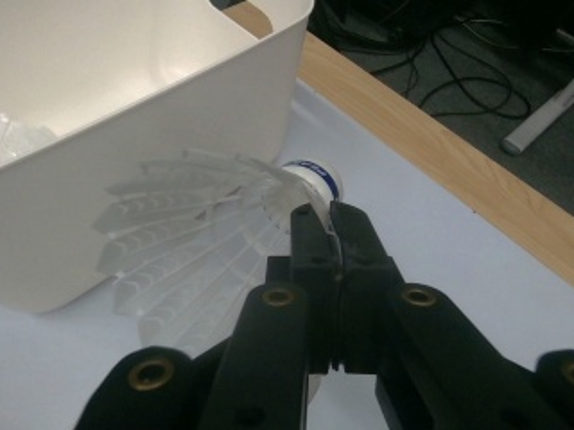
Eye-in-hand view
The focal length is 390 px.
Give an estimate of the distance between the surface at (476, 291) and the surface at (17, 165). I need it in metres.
0.31 metres
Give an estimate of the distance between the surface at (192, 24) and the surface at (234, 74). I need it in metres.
0.17 metres
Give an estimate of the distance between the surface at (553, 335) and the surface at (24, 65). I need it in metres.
0.46 metres
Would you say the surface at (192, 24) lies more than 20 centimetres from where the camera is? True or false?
True
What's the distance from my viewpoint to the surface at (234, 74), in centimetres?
21 centimetres
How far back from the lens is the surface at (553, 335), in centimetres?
30 centimetres
